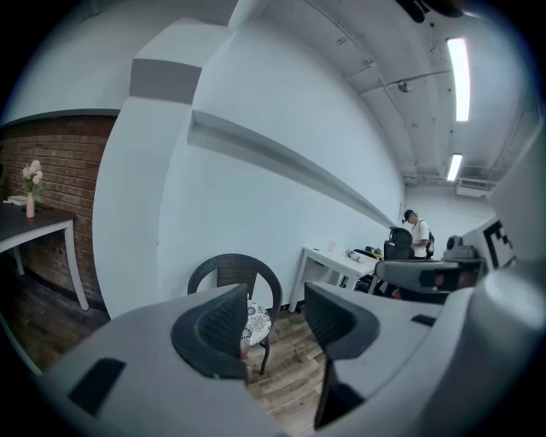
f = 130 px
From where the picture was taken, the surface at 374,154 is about 1.603 meters away.
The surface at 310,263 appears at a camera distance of 1.275 meters.
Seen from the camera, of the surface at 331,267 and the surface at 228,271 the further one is the surface at 331,267.
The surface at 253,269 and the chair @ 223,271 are 0.216 meters apart.
